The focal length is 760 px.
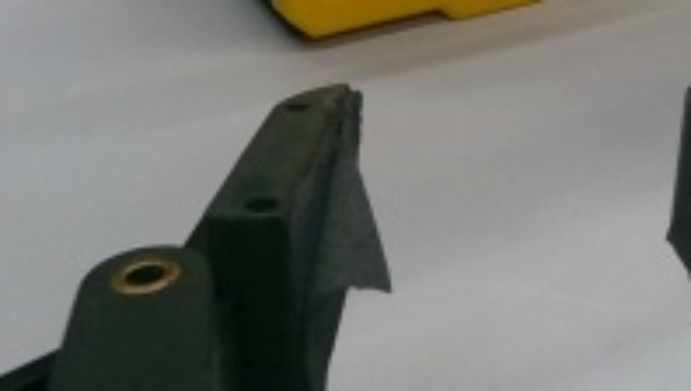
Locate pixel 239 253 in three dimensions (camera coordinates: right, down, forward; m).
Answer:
(-0.010, 0.005, 0.077)

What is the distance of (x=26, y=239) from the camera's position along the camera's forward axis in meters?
0.231

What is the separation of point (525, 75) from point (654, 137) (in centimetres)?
6.0

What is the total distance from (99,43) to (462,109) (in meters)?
0.157

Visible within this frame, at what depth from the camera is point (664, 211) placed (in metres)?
0.225

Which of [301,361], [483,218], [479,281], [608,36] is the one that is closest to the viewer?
[301,361]

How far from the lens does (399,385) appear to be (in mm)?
183

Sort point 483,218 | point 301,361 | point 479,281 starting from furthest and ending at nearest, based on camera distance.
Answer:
point 483,218, point 479,281, point 301,361

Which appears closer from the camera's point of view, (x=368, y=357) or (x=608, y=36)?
(x=368, y=357)

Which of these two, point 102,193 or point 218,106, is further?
point 218,106

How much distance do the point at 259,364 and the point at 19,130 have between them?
0.734ft

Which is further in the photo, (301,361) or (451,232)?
(451,232)

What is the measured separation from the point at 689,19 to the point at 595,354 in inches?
8.26

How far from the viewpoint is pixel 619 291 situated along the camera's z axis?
201 mm

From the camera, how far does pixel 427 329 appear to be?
195 millimetres

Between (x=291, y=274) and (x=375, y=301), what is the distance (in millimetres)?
128

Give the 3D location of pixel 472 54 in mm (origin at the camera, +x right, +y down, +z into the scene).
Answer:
(53, -58, 306)

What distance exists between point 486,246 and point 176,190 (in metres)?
0.098

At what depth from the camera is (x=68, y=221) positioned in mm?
235

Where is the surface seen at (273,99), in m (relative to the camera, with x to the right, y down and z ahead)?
(-0.026, -0.036, 0.284)

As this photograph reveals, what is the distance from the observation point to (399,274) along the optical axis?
8.32 inches

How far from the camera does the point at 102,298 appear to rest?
0.234ft

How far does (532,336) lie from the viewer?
19.1 centimetres
